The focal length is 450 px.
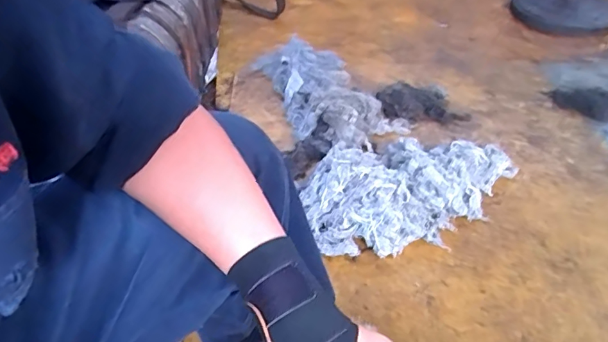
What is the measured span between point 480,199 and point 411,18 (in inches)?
41.67

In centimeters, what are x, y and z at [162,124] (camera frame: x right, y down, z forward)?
(-10.1, -3.3, 34.6)

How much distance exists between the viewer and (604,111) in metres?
1.17

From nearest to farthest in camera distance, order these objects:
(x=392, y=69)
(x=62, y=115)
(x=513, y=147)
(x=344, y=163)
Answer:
(x=62, y=115) → (x=344, y=163) → (x=513, y=147) → (x=392, y=69)

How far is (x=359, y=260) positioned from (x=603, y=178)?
62.5cm

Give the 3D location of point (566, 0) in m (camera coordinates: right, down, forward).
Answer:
(0.991, -0.645, 1.638)

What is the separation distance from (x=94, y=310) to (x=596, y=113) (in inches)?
50.02

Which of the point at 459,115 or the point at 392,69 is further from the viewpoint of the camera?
the point at 392,69

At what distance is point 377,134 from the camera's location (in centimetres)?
120.8

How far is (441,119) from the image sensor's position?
124.2cm

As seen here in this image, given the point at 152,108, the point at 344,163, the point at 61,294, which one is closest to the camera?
the point at 152,108

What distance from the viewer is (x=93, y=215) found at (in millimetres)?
392

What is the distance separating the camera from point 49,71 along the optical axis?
0.846 ft

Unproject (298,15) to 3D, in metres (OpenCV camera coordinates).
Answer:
(-0.014, -0.639, 1.921)

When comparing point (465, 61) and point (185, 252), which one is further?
point (465, 61)

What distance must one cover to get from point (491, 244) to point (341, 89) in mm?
607

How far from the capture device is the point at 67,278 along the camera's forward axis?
1.259 ft

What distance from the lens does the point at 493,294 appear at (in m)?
0.81

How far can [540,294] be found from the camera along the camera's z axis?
79.6 centimetres

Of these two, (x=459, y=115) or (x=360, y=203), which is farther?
(x=459, y=115)

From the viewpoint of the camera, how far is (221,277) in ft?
1.37

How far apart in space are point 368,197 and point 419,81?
0.66m

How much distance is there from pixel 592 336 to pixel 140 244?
0.75 metres
